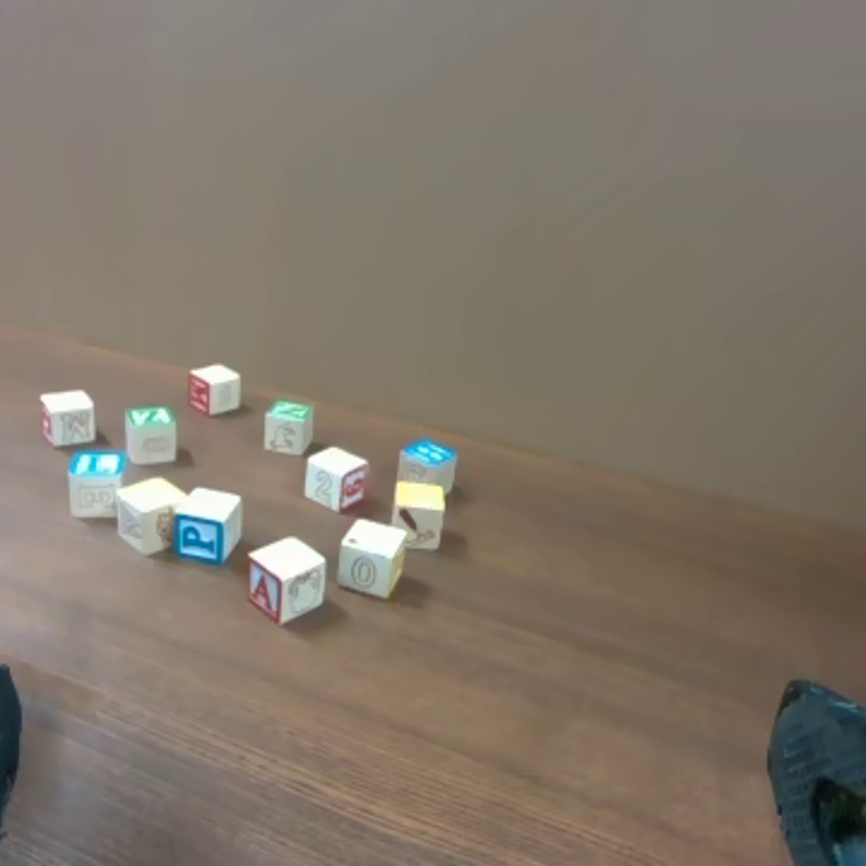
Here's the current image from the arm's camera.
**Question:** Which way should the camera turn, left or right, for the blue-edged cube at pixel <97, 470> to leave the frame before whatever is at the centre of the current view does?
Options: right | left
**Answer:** right

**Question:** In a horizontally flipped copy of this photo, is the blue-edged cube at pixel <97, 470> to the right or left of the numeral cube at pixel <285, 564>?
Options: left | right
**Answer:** right

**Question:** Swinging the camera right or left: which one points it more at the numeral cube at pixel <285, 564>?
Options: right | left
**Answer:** left

